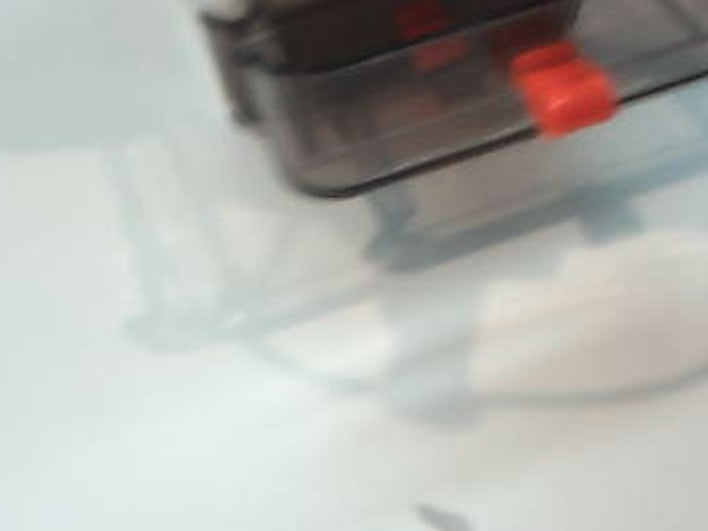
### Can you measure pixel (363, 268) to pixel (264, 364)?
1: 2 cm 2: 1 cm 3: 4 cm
3

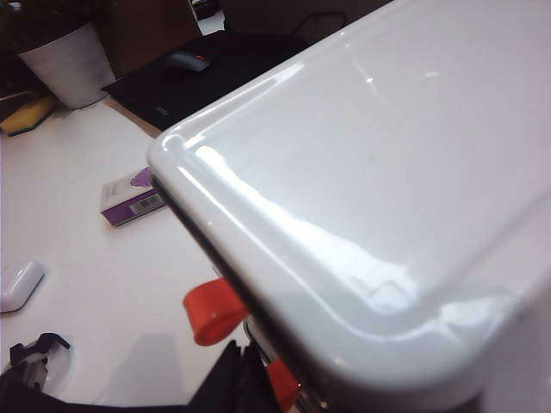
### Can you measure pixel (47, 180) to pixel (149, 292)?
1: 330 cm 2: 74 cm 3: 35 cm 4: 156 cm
3

